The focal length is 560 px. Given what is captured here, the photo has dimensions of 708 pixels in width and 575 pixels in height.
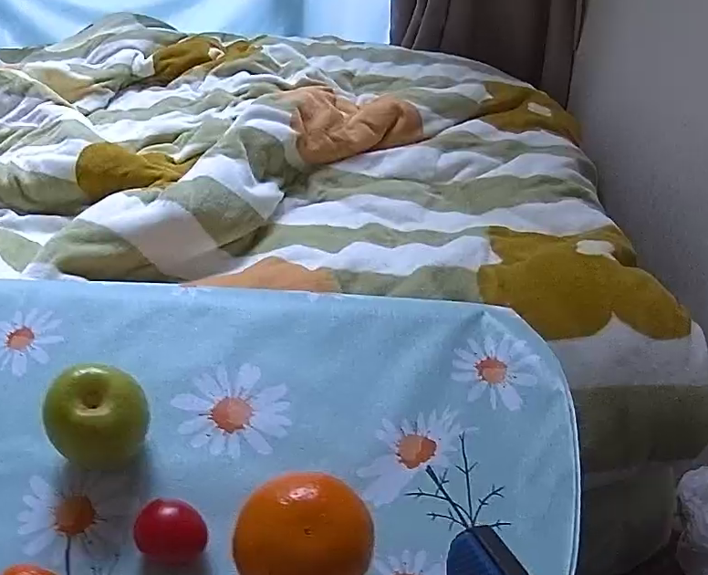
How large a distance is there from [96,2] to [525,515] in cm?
154.0

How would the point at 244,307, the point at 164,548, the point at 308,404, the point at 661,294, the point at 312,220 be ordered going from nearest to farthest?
the point at 164,548
the point at 308,404
the point at 244,307
the point at 661,294
the point at 312,220

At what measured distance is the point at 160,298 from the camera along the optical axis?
33.9 cm

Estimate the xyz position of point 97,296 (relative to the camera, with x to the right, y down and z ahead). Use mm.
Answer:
(-165, 3, 337)

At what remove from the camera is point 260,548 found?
197mm

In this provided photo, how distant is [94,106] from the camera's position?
92.2 cm

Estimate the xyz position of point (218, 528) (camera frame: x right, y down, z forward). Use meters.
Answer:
(-0.060, 0.112, 0.237)

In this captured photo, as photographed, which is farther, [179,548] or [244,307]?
[244,307]

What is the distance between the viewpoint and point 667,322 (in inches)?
18.74

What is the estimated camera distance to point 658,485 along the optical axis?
0.525 metres

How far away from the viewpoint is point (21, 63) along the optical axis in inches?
40.08

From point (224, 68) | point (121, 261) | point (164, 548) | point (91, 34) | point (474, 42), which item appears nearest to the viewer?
point (164, 548)

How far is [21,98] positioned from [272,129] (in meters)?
0.479

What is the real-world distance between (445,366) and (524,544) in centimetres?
11.4

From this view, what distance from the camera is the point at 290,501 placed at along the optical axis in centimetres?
20.5

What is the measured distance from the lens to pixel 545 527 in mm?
241

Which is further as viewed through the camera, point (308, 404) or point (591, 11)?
point (591, 11)

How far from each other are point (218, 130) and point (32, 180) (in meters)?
0.293

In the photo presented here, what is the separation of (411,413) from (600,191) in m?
0.977

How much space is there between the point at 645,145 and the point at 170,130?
0.831 metres

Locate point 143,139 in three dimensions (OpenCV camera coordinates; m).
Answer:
(-0.322, -0.246, 0.835)

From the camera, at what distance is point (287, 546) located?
7.62 inches
